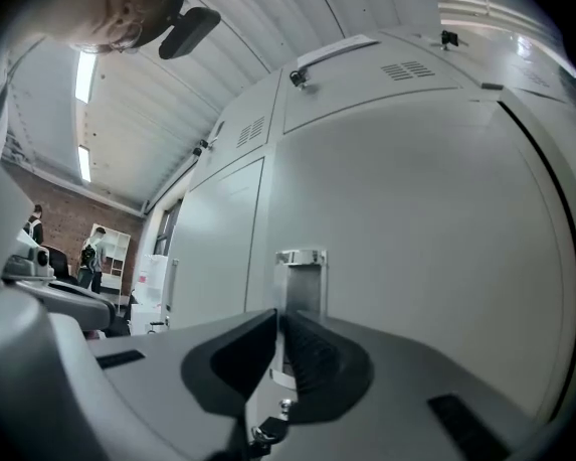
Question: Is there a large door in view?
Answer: Yes.

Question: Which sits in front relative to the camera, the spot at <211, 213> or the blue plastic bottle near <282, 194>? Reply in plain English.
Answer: No blue plastic bottle in view, so I can't say.

